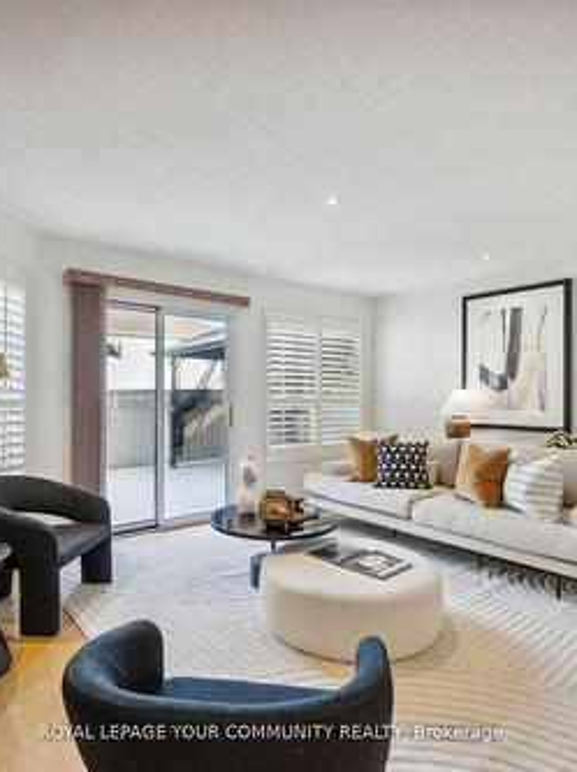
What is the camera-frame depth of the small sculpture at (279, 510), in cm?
298.8
